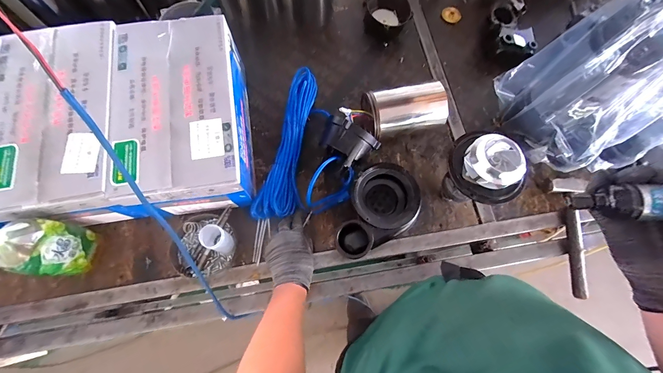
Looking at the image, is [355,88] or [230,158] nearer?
[230,158]

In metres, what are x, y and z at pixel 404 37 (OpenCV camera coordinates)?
(0.216, -0.440, 0.868)

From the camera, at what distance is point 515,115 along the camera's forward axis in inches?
28.47

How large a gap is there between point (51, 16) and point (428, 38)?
1.02 meters

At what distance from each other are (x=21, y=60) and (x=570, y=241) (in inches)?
49.03

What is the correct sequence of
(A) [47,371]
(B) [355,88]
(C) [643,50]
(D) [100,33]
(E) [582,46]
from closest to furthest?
1. (C) [643,50]
2. (E) [582,46]
3. (D) [100,33]
4. (B) [355,88]
5. (A) [47,371]

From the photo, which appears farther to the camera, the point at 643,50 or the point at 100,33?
the point at 100,33

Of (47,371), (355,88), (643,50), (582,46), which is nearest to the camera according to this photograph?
(643,50)

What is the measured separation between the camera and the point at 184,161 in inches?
21.64

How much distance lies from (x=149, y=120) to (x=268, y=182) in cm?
26.1

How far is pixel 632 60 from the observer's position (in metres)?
0.49

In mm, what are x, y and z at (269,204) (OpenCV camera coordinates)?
(-138, 40, 651)

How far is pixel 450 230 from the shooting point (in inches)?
27.58

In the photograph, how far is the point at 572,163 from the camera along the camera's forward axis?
0.65 meters

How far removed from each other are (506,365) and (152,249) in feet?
2.25

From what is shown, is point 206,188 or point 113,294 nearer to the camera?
point 206,188

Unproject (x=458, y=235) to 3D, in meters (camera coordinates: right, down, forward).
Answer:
(0.297, 0.115, 0.687)

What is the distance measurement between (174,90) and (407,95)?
0.49 meters

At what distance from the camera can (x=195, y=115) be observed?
22.61 inches

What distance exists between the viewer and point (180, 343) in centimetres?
134.9

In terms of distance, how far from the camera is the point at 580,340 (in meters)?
0.28

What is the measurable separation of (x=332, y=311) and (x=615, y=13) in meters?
1.43

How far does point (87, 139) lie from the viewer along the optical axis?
558 millimetres
